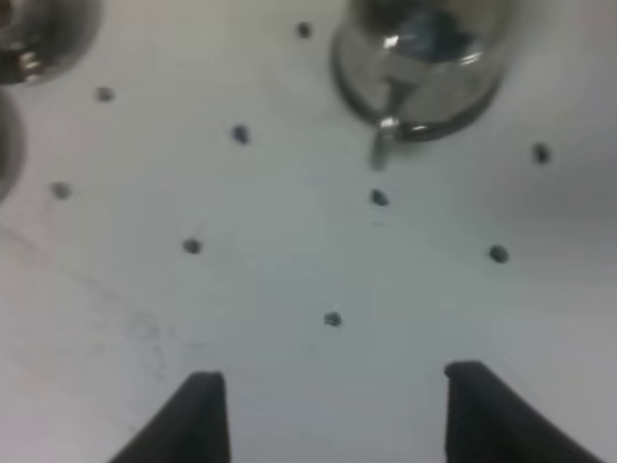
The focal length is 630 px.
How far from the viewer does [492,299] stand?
34.2 centimetres

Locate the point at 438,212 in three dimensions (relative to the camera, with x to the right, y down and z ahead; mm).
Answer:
(72, -11, 350)

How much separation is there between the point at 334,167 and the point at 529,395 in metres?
0.161

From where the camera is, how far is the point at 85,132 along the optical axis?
370 millimetres

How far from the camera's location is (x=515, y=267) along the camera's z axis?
0.344 m

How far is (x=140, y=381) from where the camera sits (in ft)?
1.145

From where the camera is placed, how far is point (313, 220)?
1.161ft

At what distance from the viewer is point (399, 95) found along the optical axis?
29.4cm

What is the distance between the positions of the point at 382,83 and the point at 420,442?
0.614ft

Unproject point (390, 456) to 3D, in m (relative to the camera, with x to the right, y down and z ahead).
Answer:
(0.043, 0.119, 0.334)

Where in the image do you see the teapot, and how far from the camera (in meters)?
[424, 61], 0.267 meters

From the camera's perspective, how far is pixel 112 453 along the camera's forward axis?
34.6 centimetres

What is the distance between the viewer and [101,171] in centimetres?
36.6

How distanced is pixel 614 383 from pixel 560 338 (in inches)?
1.38

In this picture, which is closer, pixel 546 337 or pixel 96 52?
pixel 546 337

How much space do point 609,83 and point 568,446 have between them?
0.319 meters
